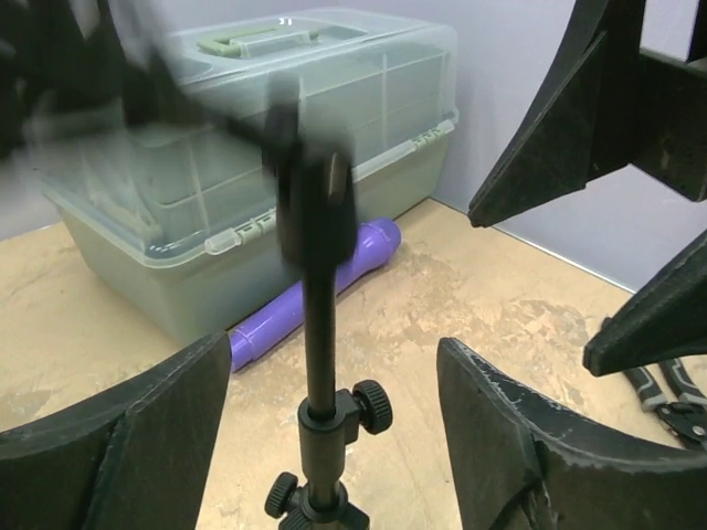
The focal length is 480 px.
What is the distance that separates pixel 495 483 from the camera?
8.4 centimetres

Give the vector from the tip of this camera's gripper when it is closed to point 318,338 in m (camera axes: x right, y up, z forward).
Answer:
(-0.005, 0.001, 0.006)

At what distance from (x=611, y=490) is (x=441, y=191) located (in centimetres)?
68.3

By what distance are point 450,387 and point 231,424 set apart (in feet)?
0.927

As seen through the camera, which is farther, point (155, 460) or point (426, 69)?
point (426, 69)

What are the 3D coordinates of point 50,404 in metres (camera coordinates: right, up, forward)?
(-0.237, -0.109, 0.370)

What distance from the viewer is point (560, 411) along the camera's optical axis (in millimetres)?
88

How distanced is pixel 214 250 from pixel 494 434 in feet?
0.980

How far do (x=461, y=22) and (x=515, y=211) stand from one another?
0.476 m

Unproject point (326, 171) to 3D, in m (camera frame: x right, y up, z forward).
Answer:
(-0.007, 0.025, 0.130)

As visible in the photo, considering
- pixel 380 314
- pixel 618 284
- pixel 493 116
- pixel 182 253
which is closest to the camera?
pixel 182 253

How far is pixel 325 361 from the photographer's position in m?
0.159

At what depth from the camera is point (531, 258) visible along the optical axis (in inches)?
21.43

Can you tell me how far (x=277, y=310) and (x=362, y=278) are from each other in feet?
0.386

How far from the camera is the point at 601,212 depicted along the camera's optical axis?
550 mm

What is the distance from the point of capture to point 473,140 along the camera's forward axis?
64.4 centimetres

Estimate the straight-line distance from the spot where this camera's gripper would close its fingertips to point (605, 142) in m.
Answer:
0.148

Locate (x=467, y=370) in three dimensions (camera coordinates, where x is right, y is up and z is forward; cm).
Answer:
(2.6, -2.4, 10.9)

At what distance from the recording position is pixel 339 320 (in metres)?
0.455

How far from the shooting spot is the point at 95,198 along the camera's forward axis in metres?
0.371

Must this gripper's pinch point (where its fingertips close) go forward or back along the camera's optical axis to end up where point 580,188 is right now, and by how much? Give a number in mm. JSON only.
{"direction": "forward", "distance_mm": 64}

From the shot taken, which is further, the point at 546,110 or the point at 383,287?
the point at 383,287

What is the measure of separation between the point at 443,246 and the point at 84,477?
1.691 ft

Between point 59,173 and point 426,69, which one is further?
point 426,69

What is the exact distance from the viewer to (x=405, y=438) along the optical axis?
0.355 meters

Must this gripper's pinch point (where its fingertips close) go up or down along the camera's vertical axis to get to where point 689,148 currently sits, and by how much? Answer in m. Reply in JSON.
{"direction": "up", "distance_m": 0.070}

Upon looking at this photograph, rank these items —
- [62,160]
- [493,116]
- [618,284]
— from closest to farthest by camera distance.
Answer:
[62,160] → [618,284] → [493,116]
